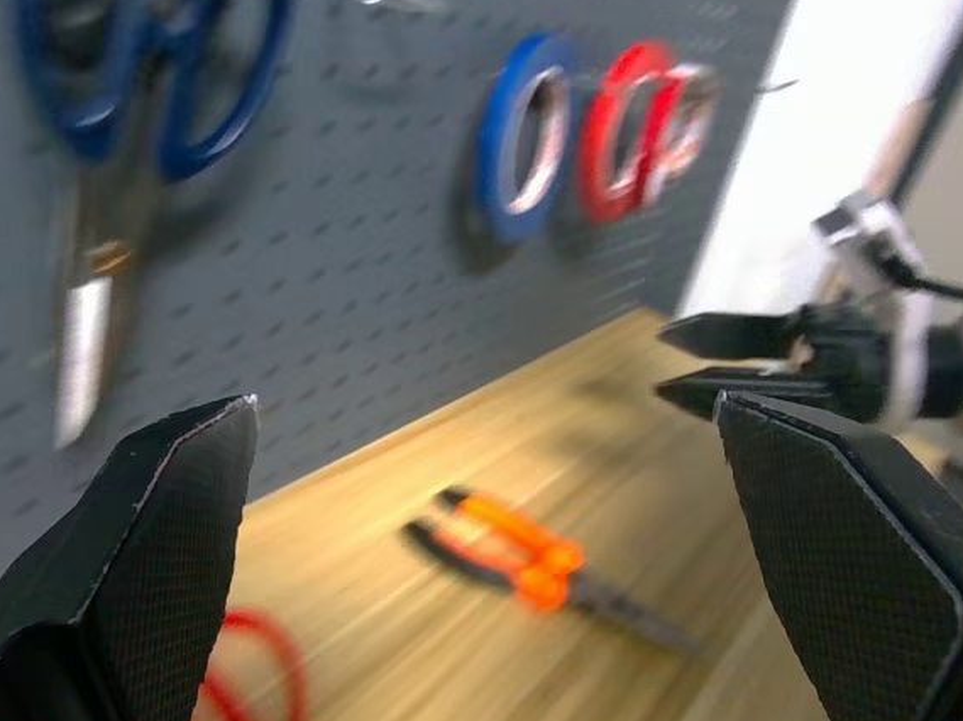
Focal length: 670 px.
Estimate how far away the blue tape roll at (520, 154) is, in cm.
36.2
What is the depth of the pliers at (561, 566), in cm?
37.5
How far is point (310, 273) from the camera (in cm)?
32.9
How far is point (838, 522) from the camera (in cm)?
7.4
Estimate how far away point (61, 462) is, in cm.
27.7
